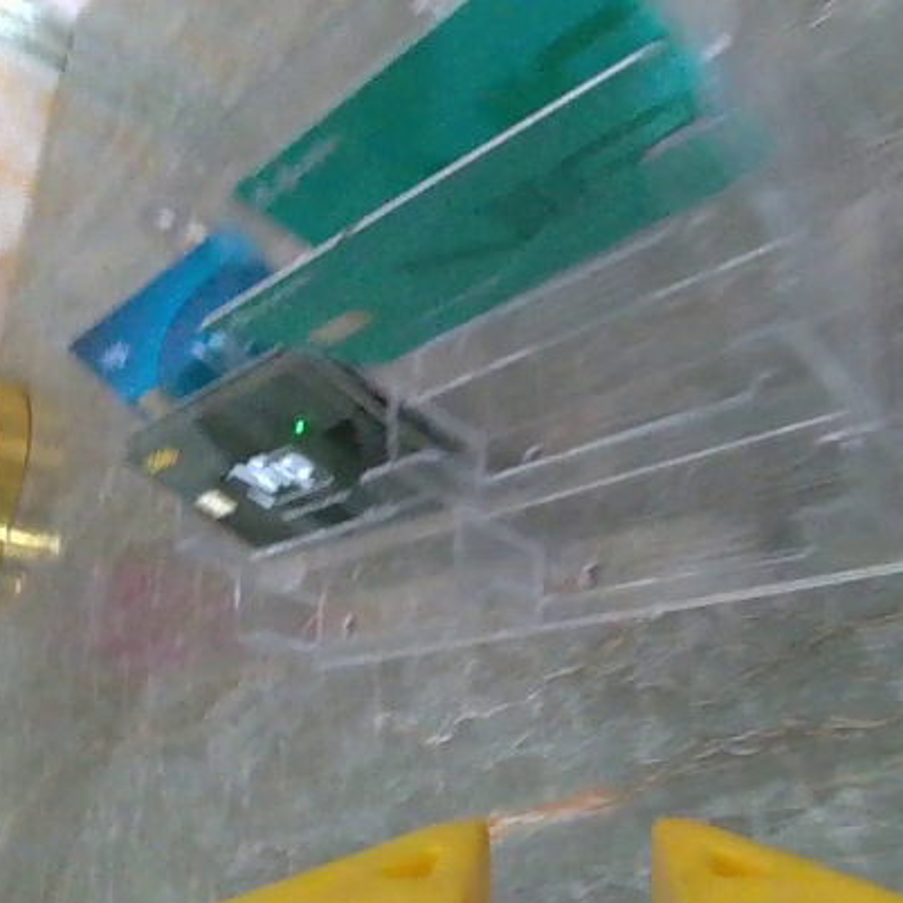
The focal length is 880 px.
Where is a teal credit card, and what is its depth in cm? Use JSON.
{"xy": [495, 192], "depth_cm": 14.1}
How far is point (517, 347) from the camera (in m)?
0.260
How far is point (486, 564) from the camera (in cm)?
24.9
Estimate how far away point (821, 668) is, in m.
0.180
